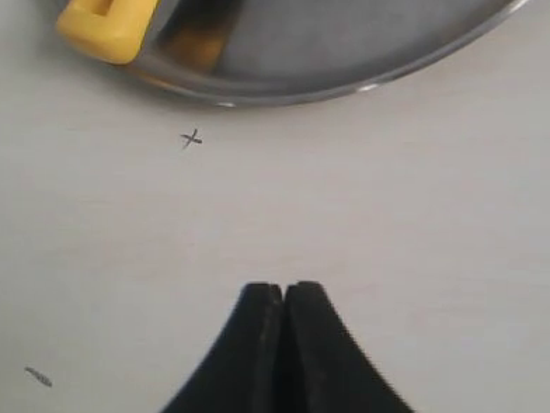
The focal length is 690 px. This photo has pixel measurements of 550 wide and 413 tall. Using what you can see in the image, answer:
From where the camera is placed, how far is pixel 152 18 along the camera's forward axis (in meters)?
0.29

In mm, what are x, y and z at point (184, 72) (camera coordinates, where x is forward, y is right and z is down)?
(273, -36, -54)

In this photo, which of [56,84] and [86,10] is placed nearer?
[86,10]

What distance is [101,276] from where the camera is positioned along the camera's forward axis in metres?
0.27

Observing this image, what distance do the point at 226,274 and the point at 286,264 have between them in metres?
0.02

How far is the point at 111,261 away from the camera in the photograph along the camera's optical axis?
271mm

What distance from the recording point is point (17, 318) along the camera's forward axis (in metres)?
0.28

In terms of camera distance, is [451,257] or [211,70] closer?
[451,257]

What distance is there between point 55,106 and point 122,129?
3.8 centimetres

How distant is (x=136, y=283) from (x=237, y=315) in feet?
0.55

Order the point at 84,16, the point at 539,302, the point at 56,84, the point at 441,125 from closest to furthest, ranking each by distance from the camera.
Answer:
the point at 539,302
the point at 441,125
the point at 84,16
the point at 56,84

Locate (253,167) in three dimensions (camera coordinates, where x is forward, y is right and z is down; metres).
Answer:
(0.260, -0.008, -0.015)

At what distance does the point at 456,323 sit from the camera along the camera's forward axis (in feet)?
0.73

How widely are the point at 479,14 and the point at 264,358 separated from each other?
7.18 inches

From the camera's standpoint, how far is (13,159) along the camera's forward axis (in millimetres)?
301

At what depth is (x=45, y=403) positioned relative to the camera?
0.27 meters

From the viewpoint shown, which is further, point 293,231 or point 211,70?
point 211,70

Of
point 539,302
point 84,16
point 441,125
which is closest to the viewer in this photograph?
point 539,302

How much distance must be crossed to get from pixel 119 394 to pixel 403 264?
0.365 feet

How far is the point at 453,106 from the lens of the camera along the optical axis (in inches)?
9.46

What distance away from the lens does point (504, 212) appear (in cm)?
22.6

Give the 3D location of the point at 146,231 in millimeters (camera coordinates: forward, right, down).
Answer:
(269, -49, 9)

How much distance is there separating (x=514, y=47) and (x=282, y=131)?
88 millimetres
